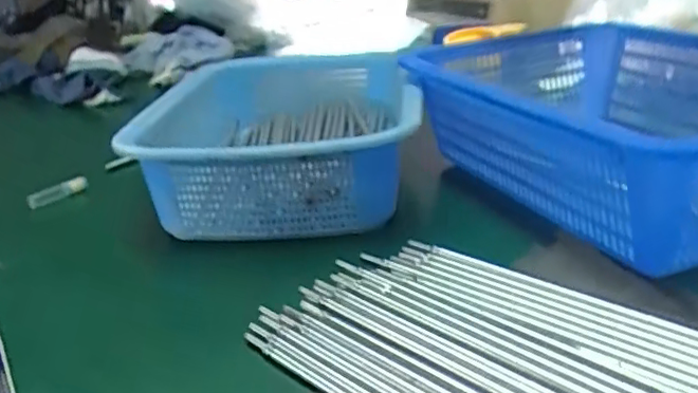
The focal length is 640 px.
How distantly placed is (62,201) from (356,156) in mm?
307

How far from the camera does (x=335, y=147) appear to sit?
17.50 inches

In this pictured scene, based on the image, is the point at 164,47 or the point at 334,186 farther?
the point at 164,47

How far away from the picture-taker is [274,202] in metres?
0.48

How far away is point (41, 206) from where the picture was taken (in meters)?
0.58

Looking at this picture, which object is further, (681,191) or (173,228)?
(173,228)

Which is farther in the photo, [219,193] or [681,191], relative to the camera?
[219,193]

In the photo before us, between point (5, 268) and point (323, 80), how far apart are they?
14.59 inches

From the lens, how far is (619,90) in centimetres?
67.5

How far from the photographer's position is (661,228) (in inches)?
16.20

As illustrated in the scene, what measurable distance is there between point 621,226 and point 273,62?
399 mm

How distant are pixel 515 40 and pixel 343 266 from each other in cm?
29.3

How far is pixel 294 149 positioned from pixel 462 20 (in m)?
0.46

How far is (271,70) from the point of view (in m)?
0.69

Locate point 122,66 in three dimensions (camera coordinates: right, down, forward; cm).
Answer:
(-33.6, -19.3, 94.2)

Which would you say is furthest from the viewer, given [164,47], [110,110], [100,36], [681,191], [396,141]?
[100,36]

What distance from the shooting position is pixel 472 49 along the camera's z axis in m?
0.60

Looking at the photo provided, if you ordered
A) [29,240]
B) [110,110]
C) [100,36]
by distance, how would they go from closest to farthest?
1. [29,240]
2. [110,110]
3. [100,36]

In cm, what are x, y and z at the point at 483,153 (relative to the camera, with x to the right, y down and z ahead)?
(11.4, -3.6, 53.6)

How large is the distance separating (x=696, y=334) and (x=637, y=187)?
9.9cm

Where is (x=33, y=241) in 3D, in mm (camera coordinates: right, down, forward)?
(-261, 37, 527)

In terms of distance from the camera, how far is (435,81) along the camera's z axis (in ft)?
1.78

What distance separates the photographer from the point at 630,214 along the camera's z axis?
16.37 inches
